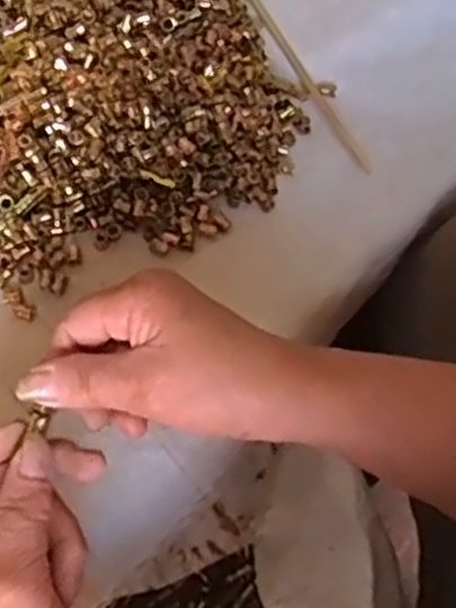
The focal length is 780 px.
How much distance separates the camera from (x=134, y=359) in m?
0.355

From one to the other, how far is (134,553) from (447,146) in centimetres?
31.6

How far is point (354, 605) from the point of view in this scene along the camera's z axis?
0.476m

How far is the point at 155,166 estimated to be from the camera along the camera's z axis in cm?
47.7

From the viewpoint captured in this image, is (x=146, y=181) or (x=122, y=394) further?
(x=146, y=181)

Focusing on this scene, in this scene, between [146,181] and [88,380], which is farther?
[146,181]

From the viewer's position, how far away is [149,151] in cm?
47.3

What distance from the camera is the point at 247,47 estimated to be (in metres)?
0.507

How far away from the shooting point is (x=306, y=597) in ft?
1.602

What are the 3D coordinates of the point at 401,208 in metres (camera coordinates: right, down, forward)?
(0.109, -0.061, 0.500)

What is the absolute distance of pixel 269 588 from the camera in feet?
1.681

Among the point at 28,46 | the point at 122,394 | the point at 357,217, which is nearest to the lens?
the point at 122,394

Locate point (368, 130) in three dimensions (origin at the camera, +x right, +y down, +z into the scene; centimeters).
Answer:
(9.4, -11.7, 51.8)

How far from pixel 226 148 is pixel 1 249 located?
0.496ft

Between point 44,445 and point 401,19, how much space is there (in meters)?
0.394

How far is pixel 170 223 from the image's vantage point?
19.06 inches

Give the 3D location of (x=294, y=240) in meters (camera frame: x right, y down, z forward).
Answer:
(0.041, -0.041, 0.495)

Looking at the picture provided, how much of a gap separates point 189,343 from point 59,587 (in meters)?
0.113

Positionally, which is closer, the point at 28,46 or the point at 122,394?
the point at 122,394

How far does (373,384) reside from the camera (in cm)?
36.8

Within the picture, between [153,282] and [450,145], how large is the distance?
0.852 ft

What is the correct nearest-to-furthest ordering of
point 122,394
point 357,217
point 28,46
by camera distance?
point 122,394, point 28,46, point 357,217

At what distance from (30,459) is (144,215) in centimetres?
17.6
